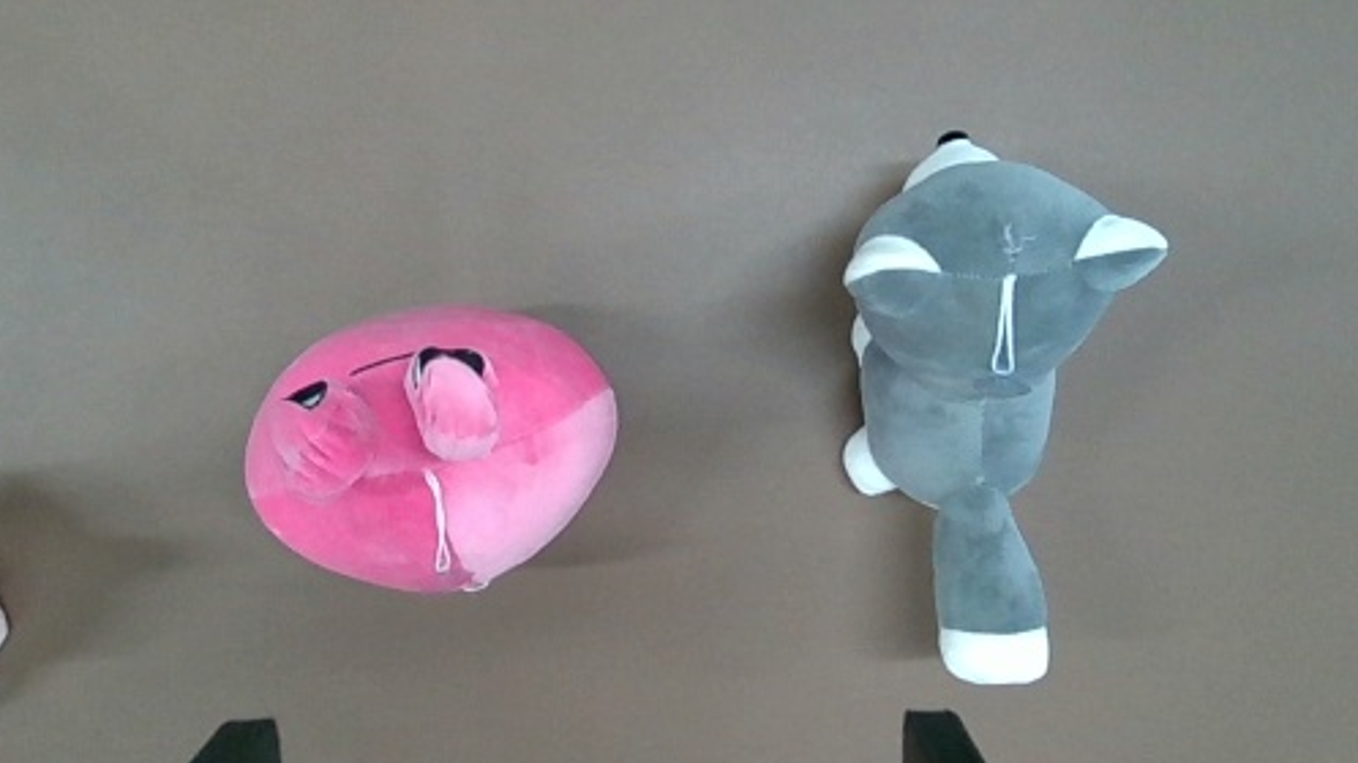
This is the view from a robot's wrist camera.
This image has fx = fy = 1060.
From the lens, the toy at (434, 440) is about 17.7 in away.
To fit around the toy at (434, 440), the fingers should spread 7.2 in.
